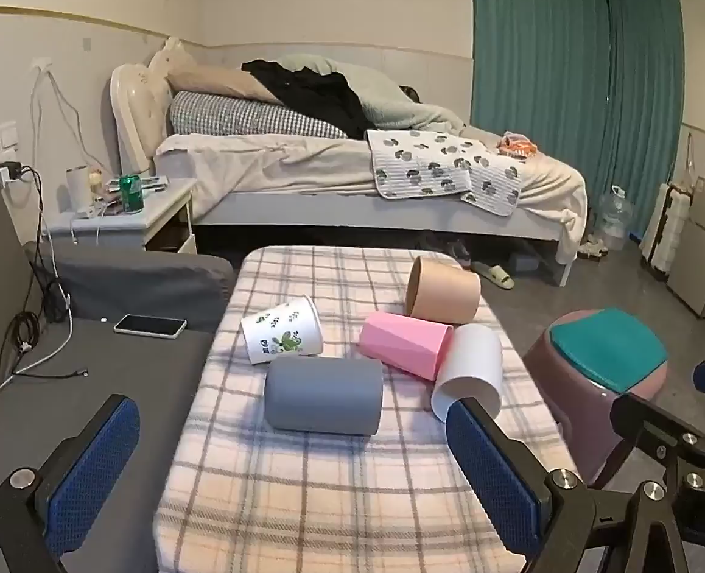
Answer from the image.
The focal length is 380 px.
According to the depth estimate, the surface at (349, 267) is 0.654 meters from the camera.
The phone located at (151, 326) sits 0.750 meters from the camera.
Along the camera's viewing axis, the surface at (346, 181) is 1.467 meters out.
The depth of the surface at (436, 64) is 2.596 meters.
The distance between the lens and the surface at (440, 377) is 0.356 meters.
